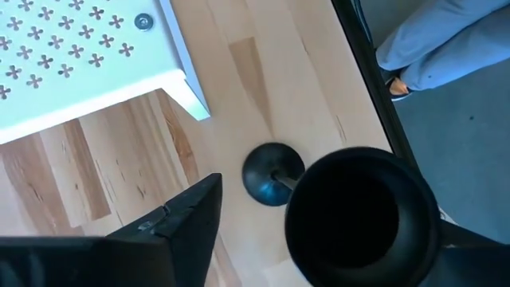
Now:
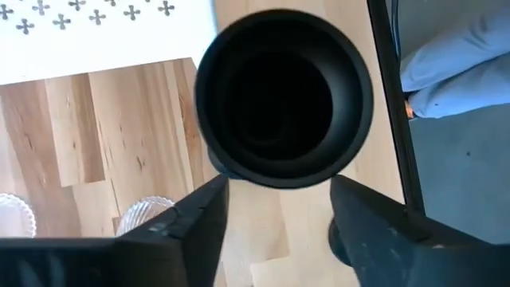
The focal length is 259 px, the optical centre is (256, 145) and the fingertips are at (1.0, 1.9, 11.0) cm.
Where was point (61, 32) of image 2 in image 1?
[35, 91]
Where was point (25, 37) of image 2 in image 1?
[4, 102]
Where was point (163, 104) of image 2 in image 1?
[153, 131]
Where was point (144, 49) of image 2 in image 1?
[114, 92]
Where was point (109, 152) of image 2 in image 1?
[110, 187]
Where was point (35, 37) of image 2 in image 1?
[13, 100]
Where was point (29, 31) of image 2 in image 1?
[7, 96]
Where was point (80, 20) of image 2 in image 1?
[50, 77]
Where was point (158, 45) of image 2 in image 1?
[127, 86]
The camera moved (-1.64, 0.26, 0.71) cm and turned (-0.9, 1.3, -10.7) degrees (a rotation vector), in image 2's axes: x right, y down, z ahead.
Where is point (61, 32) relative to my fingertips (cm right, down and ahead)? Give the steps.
Same point in image 1: (35, 91)
Lens distortion: small
Without the rotation = (35, 91) rotated by (0.9, -1.3, 10.7) degrees = (38, 44)
Disparity in x = 38 − 61 = -23 px
Pixels from centre = 38 − 256 = -218 px
Depth = (focal length × move right − pixels from centre × move ahead) ÷ disparity = (259 × (-1.64) − (-218) × 0.71) ÷ (-23) = (-424.76 − (-154.78)) ÷ (-23) = -269.98 ÷ (-23) = 11.7 cm
Right of the camera = (x − centre x) × depth ÷ focal length = (61 − 256) × 11.7 ÷ 259 = -8.8 cm
Down from the camera = (y − centre y) × depth ÷ focal length = (32 − 145) × 11.7 ÷ 259 = -5.1 cm
From the fingertips = (right, down, depth) − fingertips = (-8.8, -5.1, 11.7) − (1.0, 1.9, 11.0) = (-9.8, -7.0, 0.7) cm
Between the fingers? no
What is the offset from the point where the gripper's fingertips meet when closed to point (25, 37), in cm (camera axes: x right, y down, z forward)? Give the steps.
Same point in image 1: (4, 102)
Lens distortion: small
Without the rotation = (4, 102) rotated by (0.9, -1.3, 10.7) degrees = (4, 49)
Disparity in x = 4 − 25 = -21 px
Pixels from centre = 4 − 256 = -252 px
Depth = (focal length × move right − pixels from centre × move ahead) ÷ disparity = (259 × (-1.64) − (-252) × 0.71) ÷ (-21) = (-424.76 − (-178.92)) ÷ (-21) = -245.84 ÷ (-21) = 11.7 cm
Right of the camera ≈ -10.6 cm
Down from the camera ≈ -5.0 cm
From the fingertips = (right, down, depth) − fingertips = (-10.6, -5.0, 11.7) − (1.0, 1.9, 11.0) = (-11.6, -6.9, 0.7) cm
Between the fingers? no
